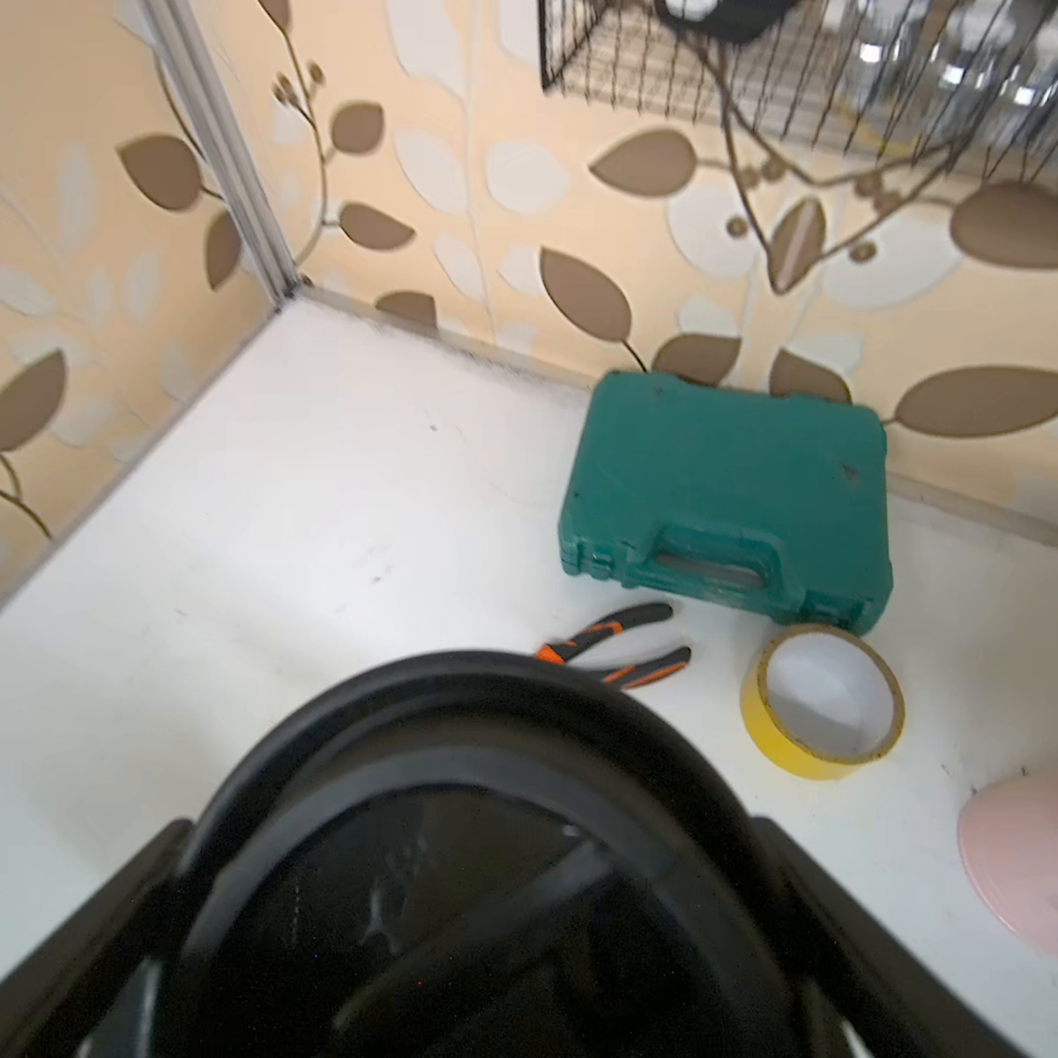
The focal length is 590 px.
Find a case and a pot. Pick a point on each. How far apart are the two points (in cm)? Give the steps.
Case: at (723, 494), depth ≈ 47.4 cm
Pot: at (1033, 878), depth ≈ 32.9 cm
Offset across the image ≈ 23.3 cm
Depth offset = 47.4 - 32.9 = 14.5 cm
Straight-line distance = √(offset across the image² + depth offset²) = √(23.3² + 14.5²) = 27.4 cm
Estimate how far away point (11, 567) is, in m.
0.64
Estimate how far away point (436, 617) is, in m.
0.51
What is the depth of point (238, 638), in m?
0.53
